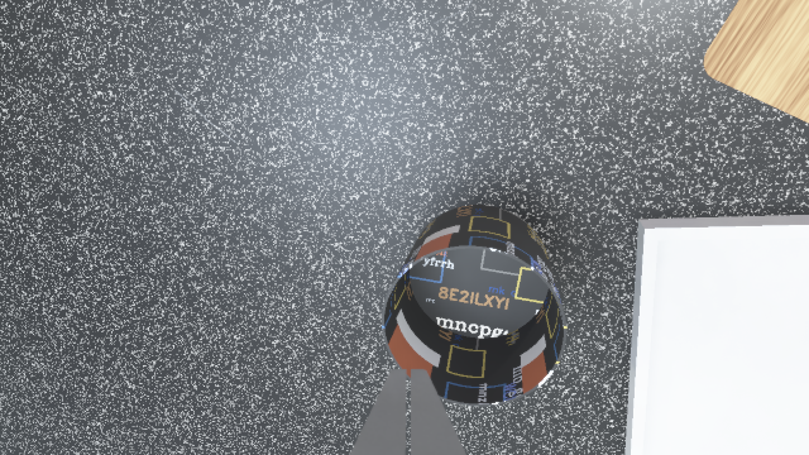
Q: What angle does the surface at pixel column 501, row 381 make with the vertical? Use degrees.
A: 2
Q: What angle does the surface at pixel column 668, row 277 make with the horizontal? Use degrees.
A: 0
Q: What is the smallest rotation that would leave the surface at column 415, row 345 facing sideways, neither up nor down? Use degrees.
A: 2
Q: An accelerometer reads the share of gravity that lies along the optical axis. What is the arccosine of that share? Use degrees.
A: 23
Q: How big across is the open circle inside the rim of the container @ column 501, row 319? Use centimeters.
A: 7.1
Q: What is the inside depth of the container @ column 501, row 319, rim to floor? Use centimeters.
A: 4.8
